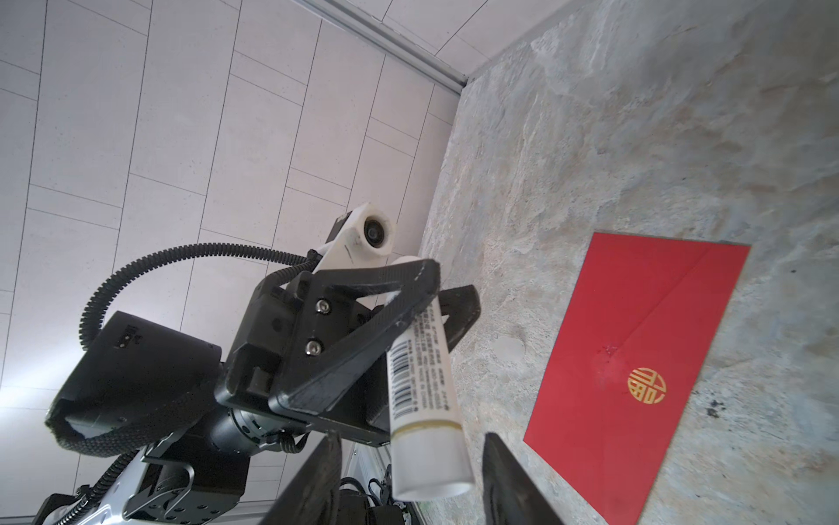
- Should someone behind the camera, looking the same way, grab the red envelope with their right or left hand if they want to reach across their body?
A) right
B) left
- B
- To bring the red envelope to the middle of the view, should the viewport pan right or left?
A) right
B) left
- A
